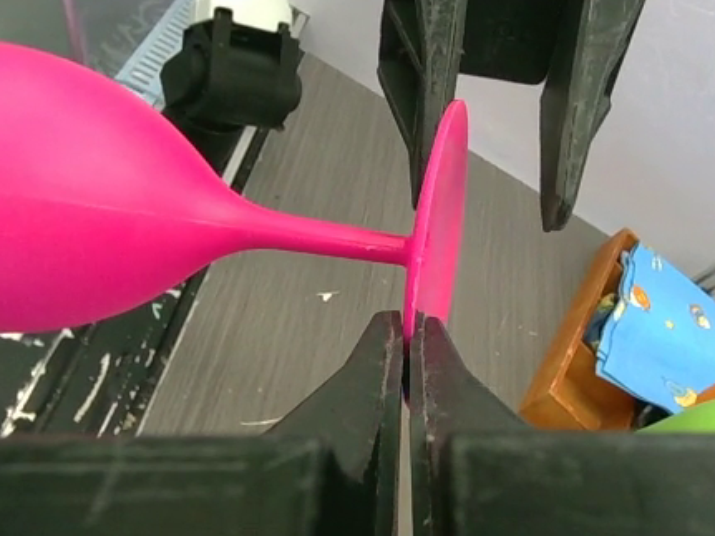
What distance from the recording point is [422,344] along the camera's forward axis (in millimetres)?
120

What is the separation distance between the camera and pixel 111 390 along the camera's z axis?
0.44 metres

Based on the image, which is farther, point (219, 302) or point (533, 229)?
point (533, 229)

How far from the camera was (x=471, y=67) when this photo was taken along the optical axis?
0.23 metres

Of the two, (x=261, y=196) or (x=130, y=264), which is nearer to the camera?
(x=130, y=264)

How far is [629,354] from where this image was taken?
636 mm

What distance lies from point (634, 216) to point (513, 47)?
30.98 inches

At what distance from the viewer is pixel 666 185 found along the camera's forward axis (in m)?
0.87

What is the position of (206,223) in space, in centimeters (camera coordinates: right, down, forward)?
(-3.6, -1.1, 16.2)

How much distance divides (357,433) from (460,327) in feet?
1.85

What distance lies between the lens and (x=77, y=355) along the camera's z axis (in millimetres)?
442

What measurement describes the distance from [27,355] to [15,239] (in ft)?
1.02

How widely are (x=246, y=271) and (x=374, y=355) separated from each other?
44.3 centimetres

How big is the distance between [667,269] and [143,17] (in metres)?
0.67

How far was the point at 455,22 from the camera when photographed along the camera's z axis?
6.78 inches

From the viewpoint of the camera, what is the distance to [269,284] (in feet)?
1.81

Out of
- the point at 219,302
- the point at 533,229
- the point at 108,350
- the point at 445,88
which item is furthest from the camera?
the point at 533,229

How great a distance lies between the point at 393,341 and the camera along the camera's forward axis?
0.12 metres

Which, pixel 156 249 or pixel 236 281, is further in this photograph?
pixel 236 281

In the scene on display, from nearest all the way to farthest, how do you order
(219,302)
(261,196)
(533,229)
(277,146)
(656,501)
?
(656,501), (219,302), (261,196), (277,146), (533,229)

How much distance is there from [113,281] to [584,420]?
556 millimetres

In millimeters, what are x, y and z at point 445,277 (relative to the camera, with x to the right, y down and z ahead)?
(24, 3, 175)

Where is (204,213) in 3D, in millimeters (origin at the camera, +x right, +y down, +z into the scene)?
(-37, -13, 162)
